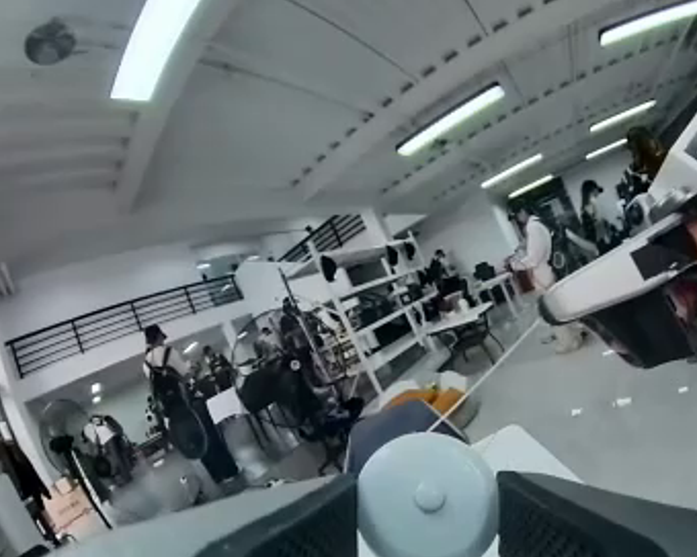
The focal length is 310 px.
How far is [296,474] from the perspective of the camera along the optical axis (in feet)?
7.616

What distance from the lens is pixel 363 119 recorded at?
297.8 centimetres

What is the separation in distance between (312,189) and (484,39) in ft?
7.841

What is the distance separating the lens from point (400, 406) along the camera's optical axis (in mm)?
1034

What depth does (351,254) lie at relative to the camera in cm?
339.3

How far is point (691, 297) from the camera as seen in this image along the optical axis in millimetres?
130

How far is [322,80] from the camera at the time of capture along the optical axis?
2258 millimetres

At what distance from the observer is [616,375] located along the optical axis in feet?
5.487

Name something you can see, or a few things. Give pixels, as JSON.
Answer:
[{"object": "tape measure", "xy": [425, 506]}]

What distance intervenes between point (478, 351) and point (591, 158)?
4113 mm

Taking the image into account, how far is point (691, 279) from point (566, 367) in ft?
9.204

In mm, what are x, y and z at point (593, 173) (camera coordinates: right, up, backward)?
(4185, 2061, -4352)

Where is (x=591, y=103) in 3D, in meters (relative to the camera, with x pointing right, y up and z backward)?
(3.682, 3.033, -3.772)

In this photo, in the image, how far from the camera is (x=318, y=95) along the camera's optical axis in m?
2.406

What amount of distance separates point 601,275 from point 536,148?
5959mm

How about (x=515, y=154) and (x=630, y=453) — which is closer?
(x=630, y=453)

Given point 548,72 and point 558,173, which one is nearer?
point 548,72

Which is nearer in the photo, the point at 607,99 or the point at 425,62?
the point at 425,62
